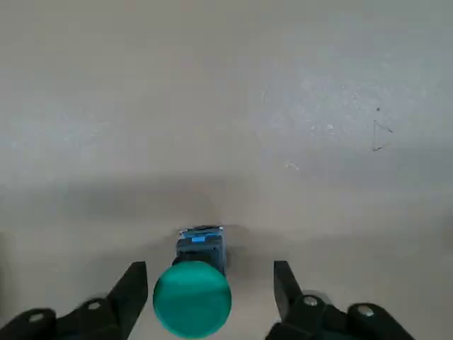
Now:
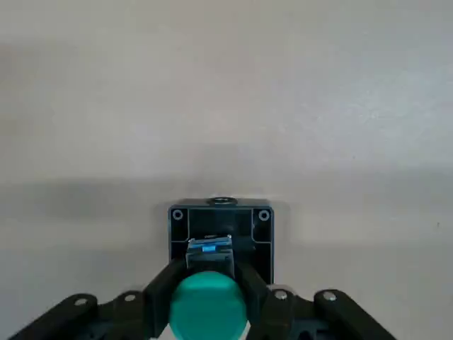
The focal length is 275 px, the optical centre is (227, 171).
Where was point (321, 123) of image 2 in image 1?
[18, 150]
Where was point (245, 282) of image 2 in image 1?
moved
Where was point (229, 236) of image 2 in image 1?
moved
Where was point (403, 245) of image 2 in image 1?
[111, 266]
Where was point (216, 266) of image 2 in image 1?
moved
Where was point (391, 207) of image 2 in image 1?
[95, 229]
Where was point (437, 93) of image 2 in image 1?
[124, 112]
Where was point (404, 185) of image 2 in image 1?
[104, 206]
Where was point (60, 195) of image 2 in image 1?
out of view
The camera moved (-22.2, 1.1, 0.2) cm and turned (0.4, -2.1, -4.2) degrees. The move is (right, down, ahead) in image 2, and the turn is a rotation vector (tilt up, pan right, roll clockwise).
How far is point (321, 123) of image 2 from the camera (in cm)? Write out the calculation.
Match in image 1: (18, 150)
Lens distortion: small
Without the rotation = (18, 150) rotated by (-0.4, 2.1, 4.2) degrees = (36, 138)
Shift in x = 36 - 321 = -285 px
Pixels from centre = 36 - 227 = -191 px
Depth = (focal length × move right - pixels from centre × move ahead) / shift = (275 × (-22.2) - (-191) × 0.2) / (-285) = (-6105 - (-38.2)) / (-285) = -6066.8 / (-285) = 21.3 cm
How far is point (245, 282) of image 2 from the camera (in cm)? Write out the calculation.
Match in image 1: it moved, so can't triangulate
Estimated depth ≈ 13.8 cm
